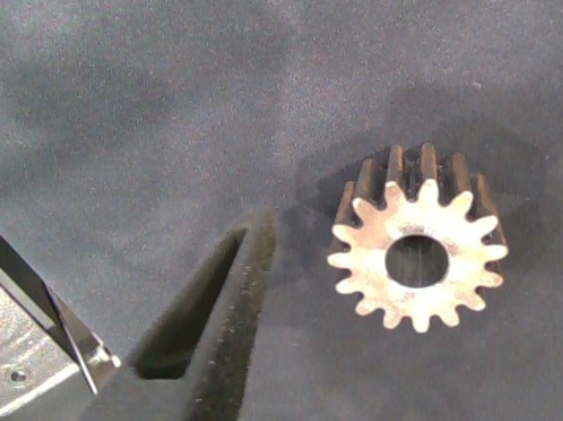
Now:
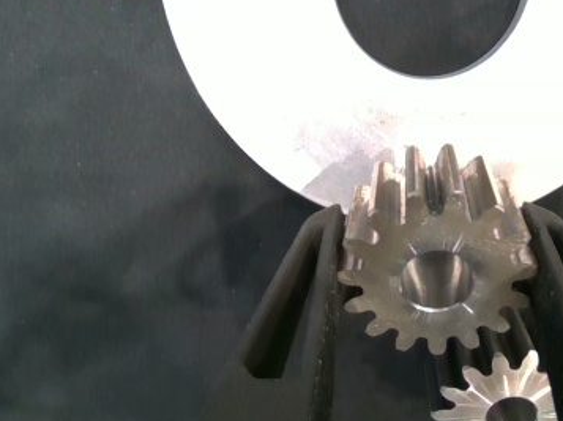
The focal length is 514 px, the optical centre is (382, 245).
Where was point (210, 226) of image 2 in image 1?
out of view
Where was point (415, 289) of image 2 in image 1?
moved
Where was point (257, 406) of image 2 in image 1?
on the gripper
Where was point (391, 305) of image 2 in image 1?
moved
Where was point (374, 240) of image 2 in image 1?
moved
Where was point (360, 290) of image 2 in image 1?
on the gripper
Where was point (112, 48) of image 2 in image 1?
out of view
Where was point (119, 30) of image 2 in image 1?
out of view
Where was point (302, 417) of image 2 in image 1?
on the gripper
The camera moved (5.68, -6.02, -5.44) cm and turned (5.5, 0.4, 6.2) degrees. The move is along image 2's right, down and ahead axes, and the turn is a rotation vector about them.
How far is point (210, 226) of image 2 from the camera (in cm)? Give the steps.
Same point in image 1: out of view, so can't triangulate
Depth by eye ≈ 16.2 cm
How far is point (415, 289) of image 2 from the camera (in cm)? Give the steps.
Same point in image 1: it moved, so can't triangulate
Depth by eye ≈ 11.0 cm
